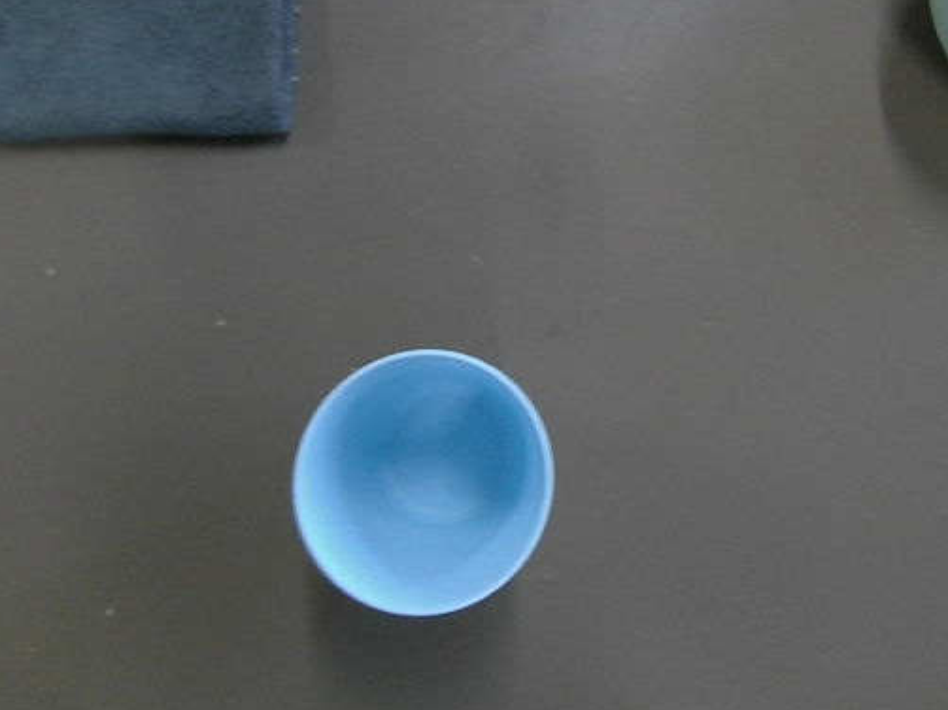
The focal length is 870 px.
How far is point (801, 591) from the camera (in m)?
0.34
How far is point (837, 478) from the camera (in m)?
0.35
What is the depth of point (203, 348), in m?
0.34
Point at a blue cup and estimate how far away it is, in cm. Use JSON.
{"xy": [422, 463], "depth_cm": 33.8}
